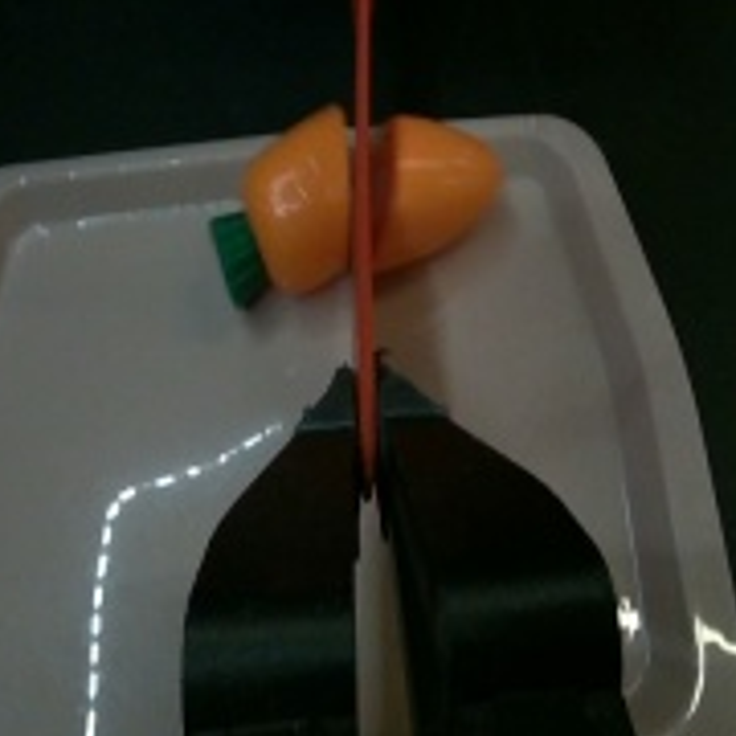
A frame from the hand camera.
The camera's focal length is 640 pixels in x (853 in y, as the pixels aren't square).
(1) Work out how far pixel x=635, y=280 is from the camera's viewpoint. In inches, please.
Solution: 7.6 in
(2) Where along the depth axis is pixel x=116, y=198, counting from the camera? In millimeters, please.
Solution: 212 mm
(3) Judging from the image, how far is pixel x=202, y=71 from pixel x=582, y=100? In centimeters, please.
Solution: 14.9 cm
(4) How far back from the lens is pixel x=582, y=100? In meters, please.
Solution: 0.241 m
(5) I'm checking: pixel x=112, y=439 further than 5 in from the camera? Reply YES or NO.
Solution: YES
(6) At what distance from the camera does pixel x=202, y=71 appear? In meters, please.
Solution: 0.252 m
